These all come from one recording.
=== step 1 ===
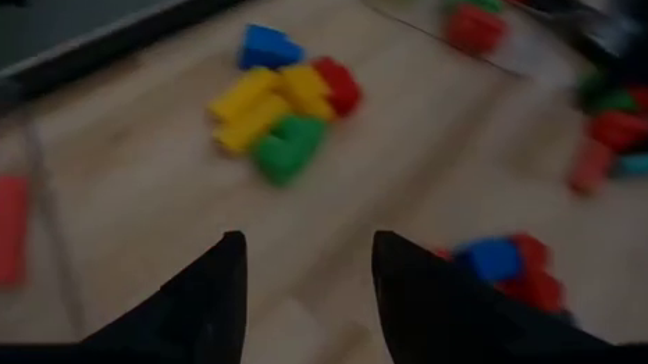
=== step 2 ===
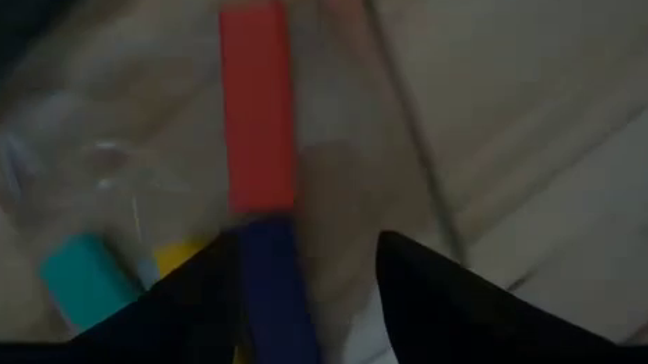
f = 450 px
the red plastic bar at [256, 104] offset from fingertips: 0.7 inches to the left, 0.9 inches up, 2.7 inches forward.
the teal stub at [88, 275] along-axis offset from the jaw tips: 2.2 inches.
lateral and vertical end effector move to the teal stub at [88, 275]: 3.3 inches to the left, 1.6 inches down.
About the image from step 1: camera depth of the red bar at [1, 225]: 11.9 inches.
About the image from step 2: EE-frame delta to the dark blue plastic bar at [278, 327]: 0.3 inches to the left, 2.0 inches down, 1.5 inches forward.
